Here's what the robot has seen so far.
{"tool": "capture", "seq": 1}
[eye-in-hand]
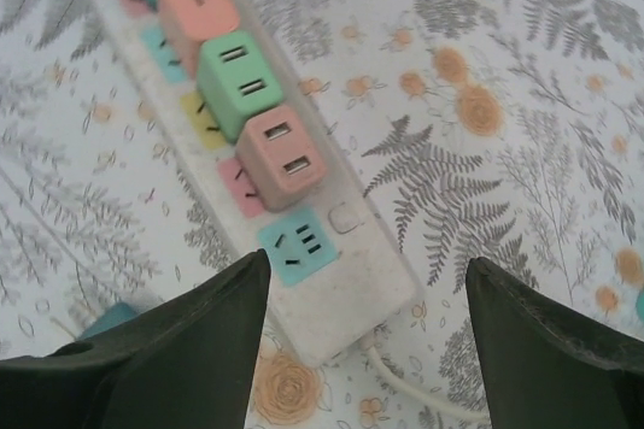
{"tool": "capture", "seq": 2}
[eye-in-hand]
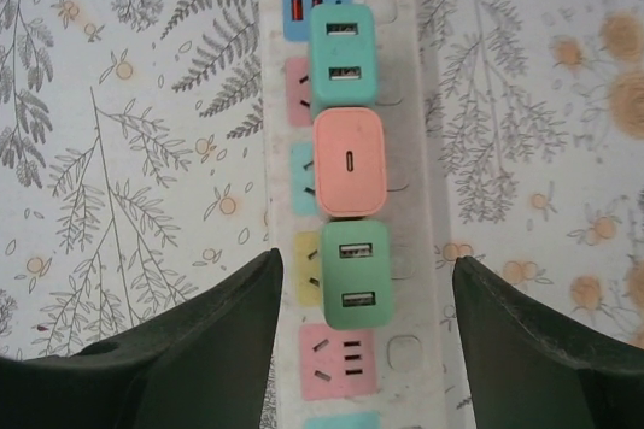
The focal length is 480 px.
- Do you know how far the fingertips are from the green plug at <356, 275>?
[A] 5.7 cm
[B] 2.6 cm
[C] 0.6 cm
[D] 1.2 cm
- [B]
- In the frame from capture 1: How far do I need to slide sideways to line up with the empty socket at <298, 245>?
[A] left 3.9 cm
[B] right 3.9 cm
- [A]
